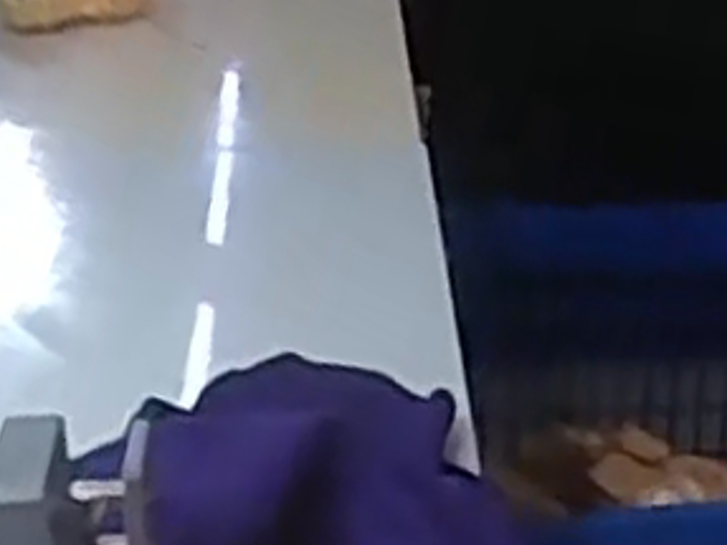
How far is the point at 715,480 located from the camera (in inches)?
64.62

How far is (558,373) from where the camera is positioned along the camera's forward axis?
5.664ft

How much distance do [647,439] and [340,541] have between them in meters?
1.262

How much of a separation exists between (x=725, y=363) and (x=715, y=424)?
70 mm

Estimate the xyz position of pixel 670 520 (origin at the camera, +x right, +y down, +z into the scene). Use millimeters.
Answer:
(200, 162, 1062)

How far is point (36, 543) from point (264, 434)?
24.7cm

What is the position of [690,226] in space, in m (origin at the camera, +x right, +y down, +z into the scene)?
(0.333, -0.046, 1.656)

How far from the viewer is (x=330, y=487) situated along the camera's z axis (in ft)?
1.655

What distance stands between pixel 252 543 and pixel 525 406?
126.7cm

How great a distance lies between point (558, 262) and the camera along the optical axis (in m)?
1.634

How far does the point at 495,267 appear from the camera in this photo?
5.323 ft

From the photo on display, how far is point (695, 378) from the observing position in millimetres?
1778

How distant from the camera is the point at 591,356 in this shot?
171.5 centimetres

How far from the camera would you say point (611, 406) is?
1758 millimetres

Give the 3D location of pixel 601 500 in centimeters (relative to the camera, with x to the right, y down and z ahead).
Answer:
(24.0, 23.0, 164.3)

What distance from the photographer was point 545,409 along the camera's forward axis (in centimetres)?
173.0
